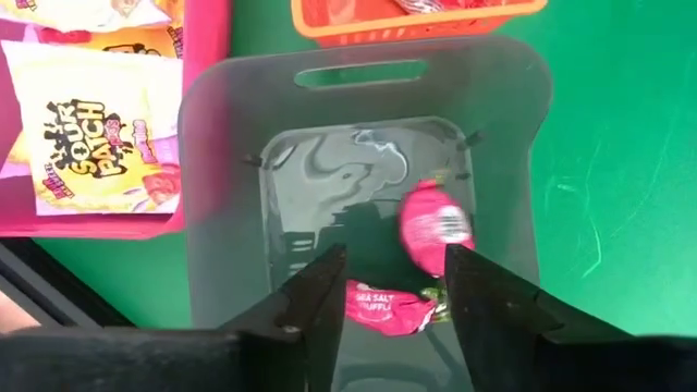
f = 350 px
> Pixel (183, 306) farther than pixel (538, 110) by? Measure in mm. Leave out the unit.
70
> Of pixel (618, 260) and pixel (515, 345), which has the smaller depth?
pixel (515, 345)
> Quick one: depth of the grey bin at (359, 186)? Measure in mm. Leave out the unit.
207
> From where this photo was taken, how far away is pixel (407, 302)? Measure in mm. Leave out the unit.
177
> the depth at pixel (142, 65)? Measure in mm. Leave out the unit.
166
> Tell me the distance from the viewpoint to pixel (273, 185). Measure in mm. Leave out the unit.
207
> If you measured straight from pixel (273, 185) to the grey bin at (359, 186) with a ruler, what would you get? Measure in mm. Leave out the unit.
50
